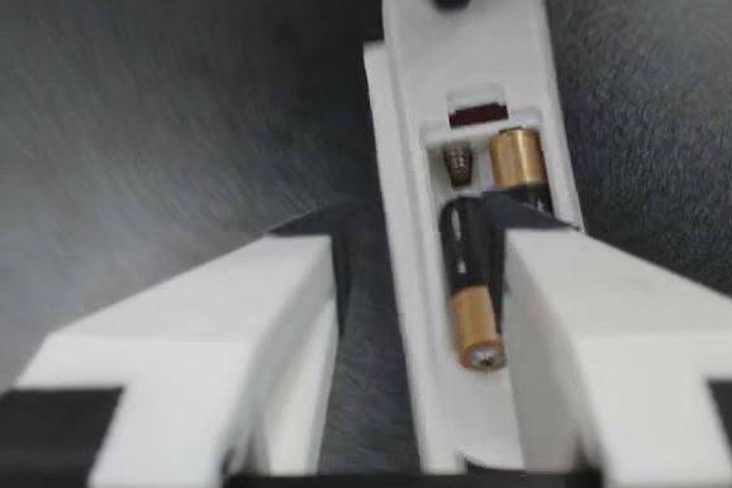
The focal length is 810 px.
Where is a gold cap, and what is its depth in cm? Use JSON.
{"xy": [516, 155], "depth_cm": 21.0}
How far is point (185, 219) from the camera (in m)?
0.244
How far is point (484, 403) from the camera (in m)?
0.196
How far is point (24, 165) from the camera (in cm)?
25.8
